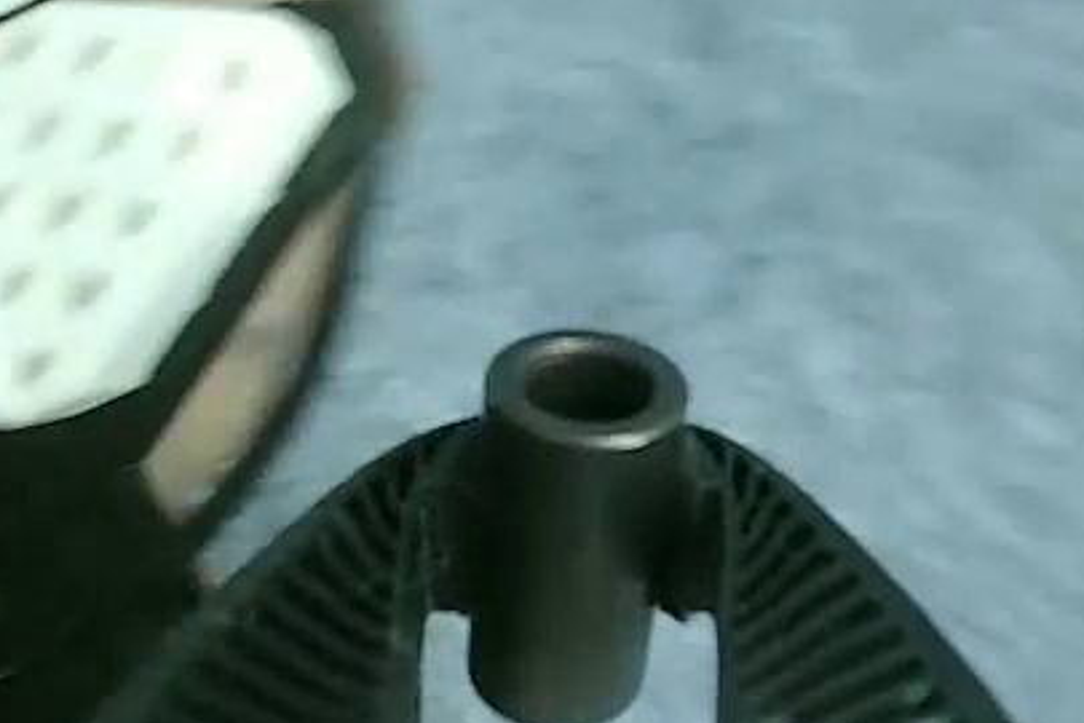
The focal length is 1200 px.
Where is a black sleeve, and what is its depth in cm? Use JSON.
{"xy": [576, 531], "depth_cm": 10.7}
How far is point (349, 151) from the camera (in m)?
0.156
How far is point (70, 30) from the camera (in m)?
0.141
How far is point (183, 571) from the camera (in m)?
0.154
